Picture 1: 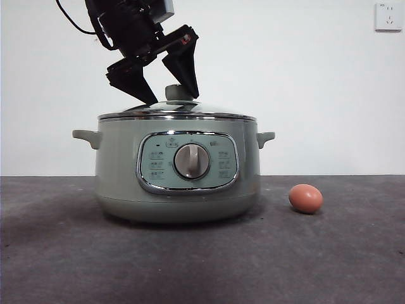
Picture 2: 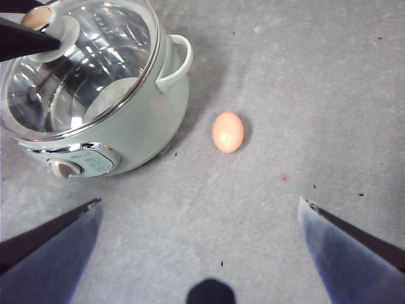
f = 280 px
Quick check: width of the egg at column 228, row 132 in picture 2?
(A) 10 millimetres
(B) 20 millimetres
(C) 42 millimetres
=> C
